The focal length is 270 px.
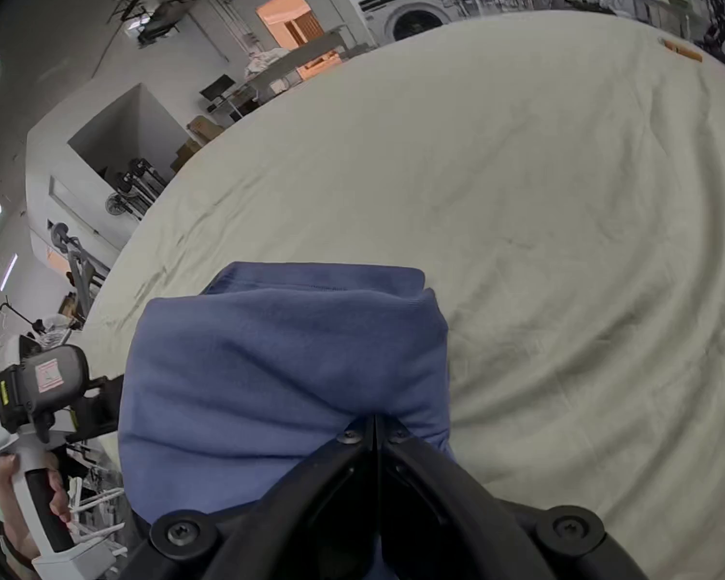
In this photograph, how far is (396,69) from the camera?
1.183ft

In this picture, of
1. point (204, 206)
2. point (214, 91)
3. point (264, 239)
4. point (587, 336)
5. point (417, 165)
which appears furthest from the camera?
point (214, 91)

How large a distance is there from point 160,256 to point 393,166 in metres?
0.430

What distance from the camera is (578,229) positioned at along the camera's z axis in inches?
3.97

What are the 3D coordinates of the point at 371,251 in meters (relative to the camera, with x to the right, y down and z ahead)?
(0.005, -0.021, 0.152)

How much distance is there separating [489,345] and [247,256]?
200 mm

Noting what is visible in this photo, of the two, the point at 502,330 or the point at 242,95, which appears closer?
the point at 502,330

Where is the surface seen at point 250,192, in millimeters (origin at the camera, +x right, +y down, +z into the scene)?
(-138, -119, 307)

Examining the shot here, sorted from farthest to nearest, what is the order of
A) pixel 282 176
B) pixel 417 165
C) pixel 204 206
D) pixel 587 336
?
pixel 204 206
pixel 282 176
pixel 417 165
pixel 587 336

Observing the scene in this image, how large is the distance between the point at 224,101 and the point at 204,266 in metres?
6.446

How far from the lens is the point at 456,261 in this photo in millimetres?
124

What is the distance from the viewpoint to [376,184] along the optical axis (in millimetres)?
186

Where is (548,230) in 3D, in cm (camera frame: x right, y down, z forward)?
(8.8, -2.9, 10.8)

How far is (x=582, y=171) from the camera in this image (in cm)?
11.5

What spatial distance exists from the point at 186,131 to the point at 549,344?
20.519ft

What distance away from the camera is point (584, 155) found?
4.68 inches

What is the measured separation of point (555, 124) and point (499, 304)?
0.511 ft

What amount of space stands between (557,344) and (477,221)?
0.240 feet

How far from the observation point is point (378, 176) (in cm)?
19.0

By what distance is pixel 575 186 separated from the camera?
0.370 feet

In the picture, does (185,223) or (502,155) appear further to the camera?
(185,223)

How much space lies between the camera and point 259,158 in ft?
1.244

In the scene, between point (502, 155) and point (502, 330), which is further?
point (502, 155)
